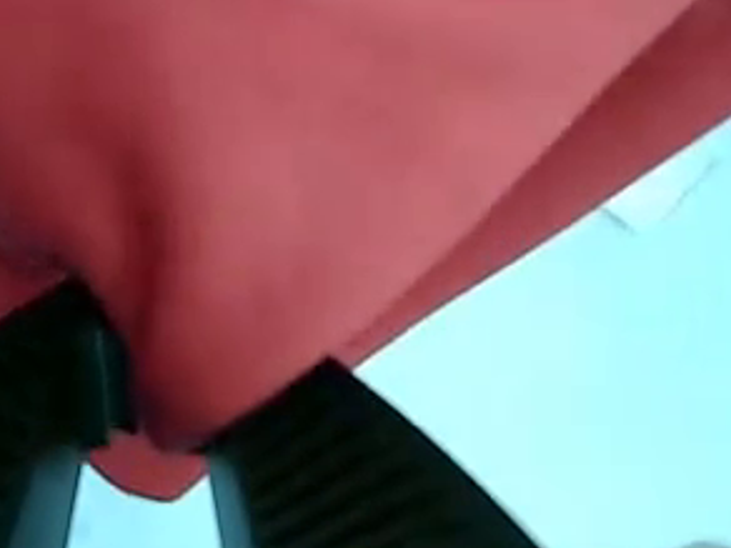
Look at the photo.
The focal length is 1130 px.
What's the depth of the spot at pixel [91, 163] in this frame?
Roughly 0.116 m.
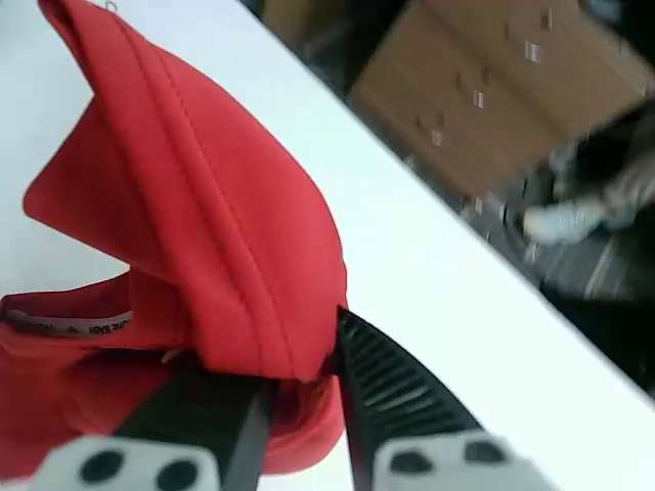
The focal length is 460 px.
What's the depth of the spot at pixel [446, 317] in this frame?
Roughly 0.403 m.
